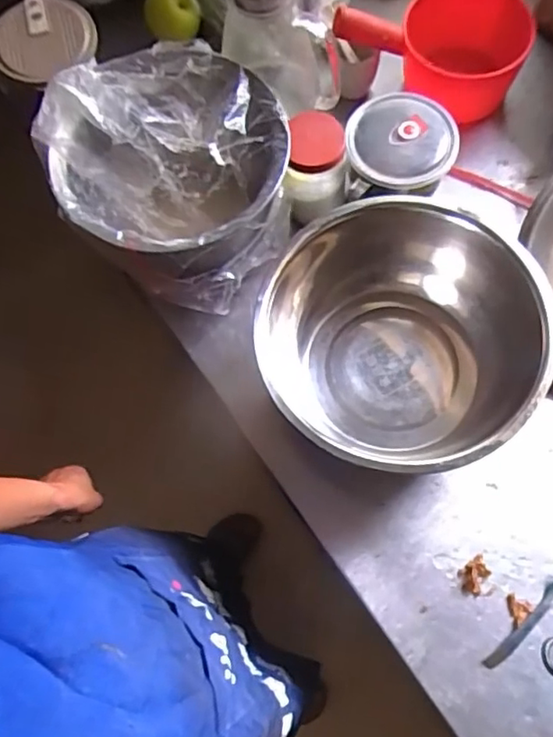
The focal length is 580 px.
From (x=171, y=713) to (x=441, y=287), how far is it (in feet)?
1.820

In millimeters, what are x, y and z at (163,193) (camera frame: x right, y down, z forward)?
(-146, -226, 793)

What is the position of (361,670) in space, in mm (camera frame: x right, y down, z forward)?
(240, 855, 1567)

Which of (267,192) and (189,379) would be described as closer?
(267,192)

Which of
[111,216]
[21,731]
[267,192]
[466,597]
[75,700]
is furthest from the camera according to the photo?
[111,216]

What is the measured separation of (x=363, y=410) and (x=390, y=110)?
0.403 meters

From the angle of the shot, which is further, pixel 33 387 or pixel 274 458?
pixel 33 387

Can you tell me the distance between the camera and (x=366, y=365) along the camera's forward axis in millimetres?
766

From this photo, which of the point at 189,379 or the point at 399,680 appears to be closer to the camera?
the point at 399,680

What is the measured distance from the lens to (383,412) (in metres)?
0.742

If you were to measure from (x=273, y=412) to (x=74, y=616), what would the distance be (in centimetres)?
43.3

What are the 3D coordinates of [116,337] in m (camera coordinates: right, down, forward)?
(-0.541, -0.101, 2.039)

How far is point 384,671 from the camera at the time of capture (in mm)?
1549

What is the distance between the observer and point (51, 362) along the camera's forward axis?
2052 millimetres

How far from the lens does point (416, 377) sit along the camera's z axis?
75.4cm

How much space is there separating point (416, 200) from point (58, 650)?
601mm

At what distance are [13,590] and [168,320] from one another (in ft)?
1.697

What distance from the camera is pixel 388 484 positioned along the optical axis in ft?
2.300

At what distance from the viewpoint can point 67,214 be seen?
0.722 m

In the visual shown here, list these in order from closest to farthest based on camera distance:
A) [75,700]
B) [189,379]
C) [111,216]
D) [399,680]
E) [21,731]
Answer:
[21,731], [75,700], [111,216], [399,680], [189,379]

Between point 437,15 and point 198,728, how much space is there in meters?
0.964

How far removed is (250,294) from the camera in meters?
0.838

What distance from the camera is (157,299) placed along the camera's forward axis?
782 millimetres
